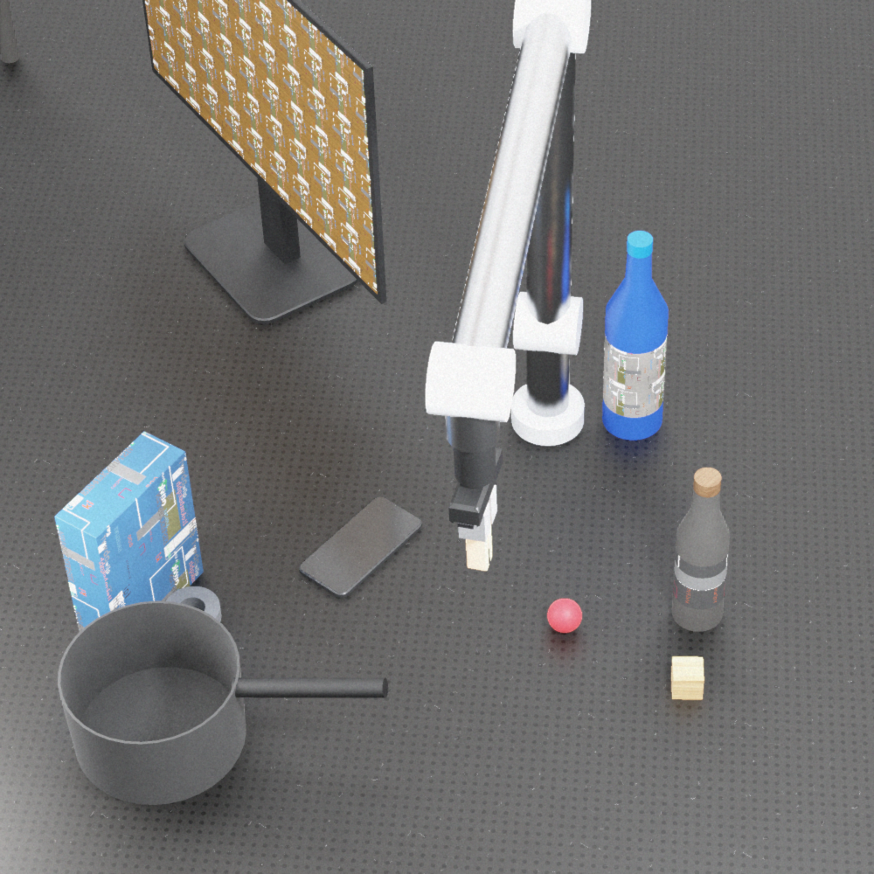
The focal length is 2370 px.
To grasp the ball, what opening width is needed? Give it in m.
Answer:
The breadth of the ball is about 0.04 m.
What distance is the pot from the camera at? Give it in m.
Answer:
The pot lies at roughly 2.72 m from the camera.
